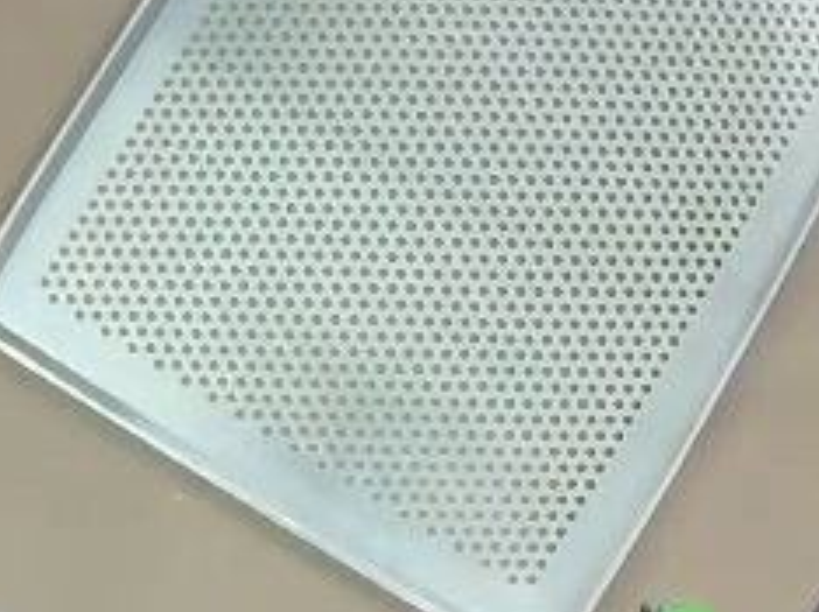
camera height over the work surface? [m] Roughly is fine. 0.55 m.
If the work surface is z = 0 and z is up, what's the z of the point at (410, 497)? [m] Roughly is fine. 0.00 m.
